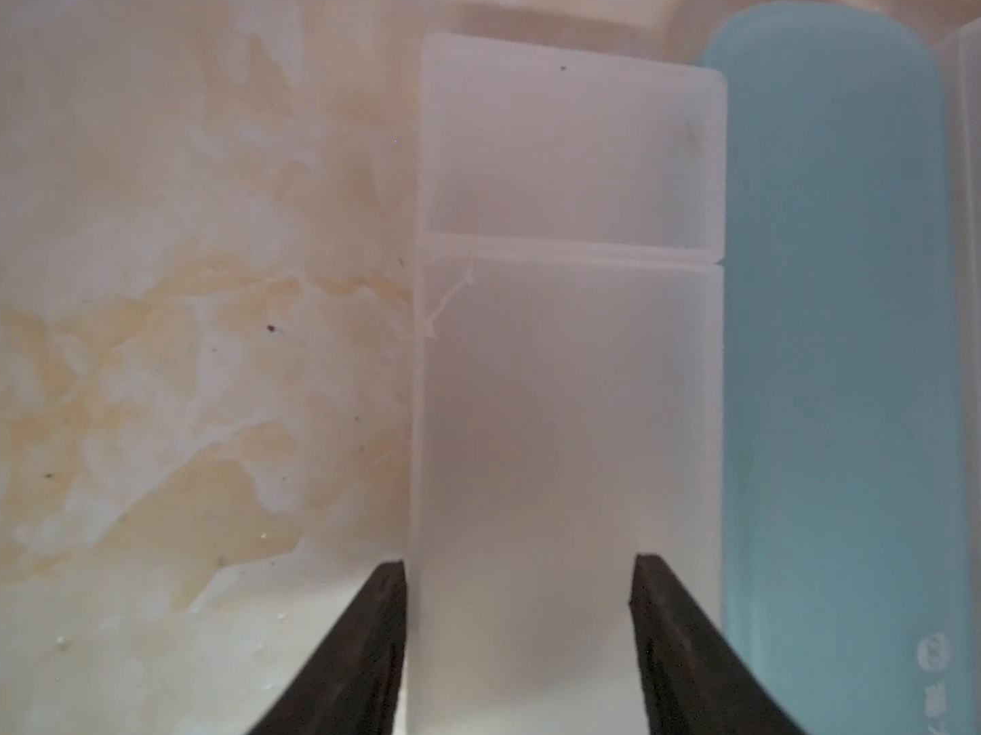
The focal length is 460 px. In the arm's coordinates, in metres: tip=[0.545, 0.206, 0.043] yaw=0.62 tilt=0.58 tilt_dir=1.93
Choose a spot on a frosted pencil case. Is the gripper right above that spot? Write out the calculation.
Frosted pencil case: at (570, 364)
Going straight down, the gripper lands at: (505, 571)
Offset right in the picture ≈ 0.016 m
Offset up in the picture ≈ 0.046 m
Picture right, in the arm's axes = (cos(yaw), sin(yaw)) = (cos(0.62), sin(0.62)) = (0.814, 0.581)
Picture up, in the arm's axes = (-sin(yaw), cos(yaw)) = (-0.581, 0.814)
Move = offset right × picture right + offset up × picture up = 0.016 × (0.814, 0.581) + 0.046 × (-0.581, 0.814) = (-0.014, 0.047) m
Target = tip + move = (0.545, 0.206) + (-0.014, 0.047) = (0.531, 0.253) m
Distance to move = √((-0.014)² + 0.047²) = 0.049 m
Lined up (within 0.02 m)? 0.049 ≥ 0.02, so no
